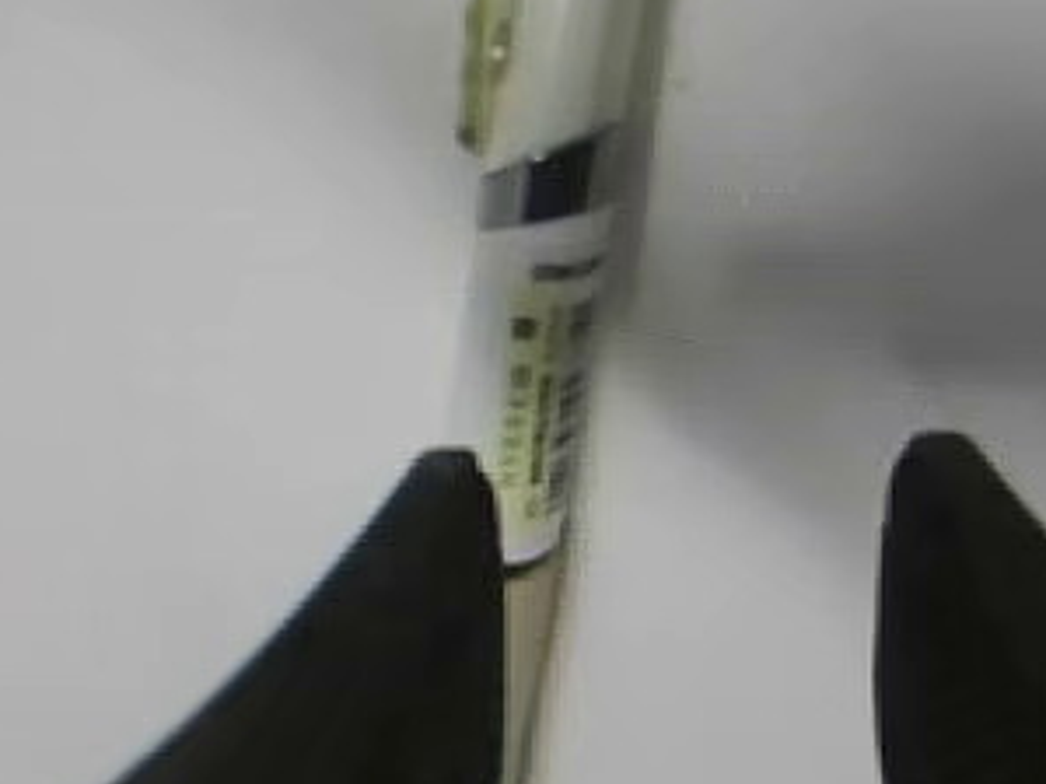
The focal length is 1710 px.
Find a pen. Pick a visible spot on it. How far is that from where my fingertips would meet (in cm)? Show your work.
Where the fingertips would meet: at (694, 565), depth ≈ 12.1 cm
Pen: at (571, 99), depth ≈ 13.1 cm
Forward = object depth - fingertip depth = 13.1 - 12.1 = 1.0 cm
Right of the fingertips ≈ -1.0 cm
Down from the fingertips ≈ -3.3 cm
Total distance = sqrt(forward^2 + right^2 + down^2) = sqrt(1.0^2 + (-1.0)^2 + (-3.3)^2) = 3.6 cm
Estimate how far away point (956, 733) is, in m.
0.094
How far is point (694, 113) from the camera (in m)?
0.136
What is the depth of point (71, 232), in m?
0.152
